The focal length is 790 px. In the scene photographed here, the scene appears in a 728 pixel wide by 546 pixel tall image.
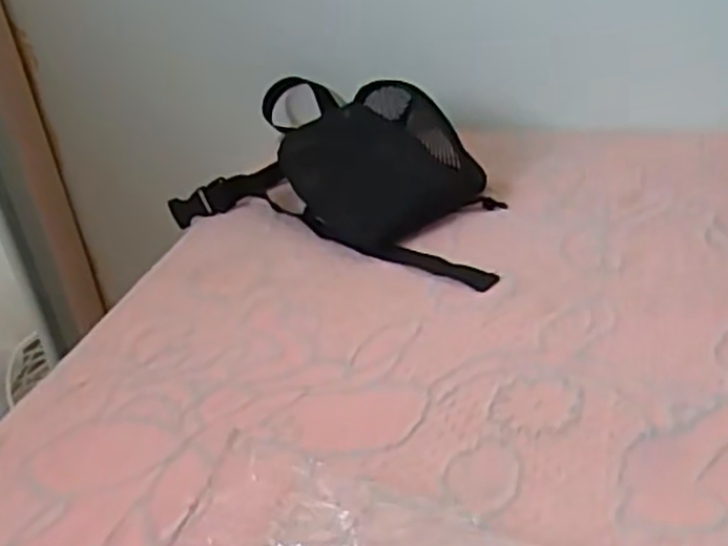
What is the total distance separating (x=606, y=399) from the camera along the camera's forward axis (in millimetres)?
482

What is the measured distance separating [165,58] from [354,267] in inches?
23.29

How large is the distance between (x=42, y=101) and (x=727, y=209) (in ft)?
2.699

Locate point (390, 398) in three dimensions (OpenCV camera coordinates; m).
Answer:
(0.017, 0.081, 0.505)

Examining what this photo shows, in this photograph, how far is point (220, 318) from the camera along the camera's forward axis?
0.601 meters

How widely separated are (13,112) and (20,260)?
13.53 inches

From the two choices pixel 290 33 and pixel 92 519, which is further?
pixel 290 33

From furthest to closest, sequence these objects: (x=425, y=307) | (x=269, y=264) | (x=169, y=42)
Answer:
(x=169, y=42) → (x=269, y=264) → (x=425, y=307)

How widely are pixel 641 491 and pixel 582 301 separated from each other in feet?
0.578

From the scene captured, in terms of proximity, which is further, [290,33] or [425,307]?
[290,33]

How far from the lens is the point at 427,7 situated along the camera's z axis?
43.88 inches

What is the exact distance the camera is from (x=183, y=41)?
3.542ft

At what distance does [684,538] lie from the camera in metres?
0.392

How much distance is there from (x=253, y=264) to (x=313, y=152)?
6.06 inches

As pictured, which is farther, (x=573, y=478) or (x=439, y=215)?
(x=439, y=215)

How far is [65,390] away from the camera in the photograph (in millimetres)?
539

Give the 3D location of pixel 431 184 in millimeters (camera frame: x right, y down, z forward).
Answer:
(62, -81, 720)

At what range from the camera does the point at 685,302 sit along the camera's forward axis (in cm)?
55.5

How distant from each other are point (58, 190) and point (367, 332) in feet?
2.253

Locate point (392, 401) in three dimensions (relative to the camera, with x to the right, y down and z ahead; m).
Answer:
(0.018, 0.082, 0.502)

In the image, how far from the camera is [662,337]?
1.734ft

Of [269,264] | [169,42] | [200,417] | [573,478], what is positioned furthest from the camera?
[169,42]

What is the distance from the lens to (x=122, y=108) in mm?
1081
